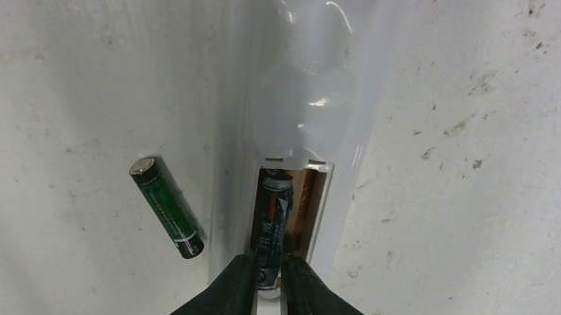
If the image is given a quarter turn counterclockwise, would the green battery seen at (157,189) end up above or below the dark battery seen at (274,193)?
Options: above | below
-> below
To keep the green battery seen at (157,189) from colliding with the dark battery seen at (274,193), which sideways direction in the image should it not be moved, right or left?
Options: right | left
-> right
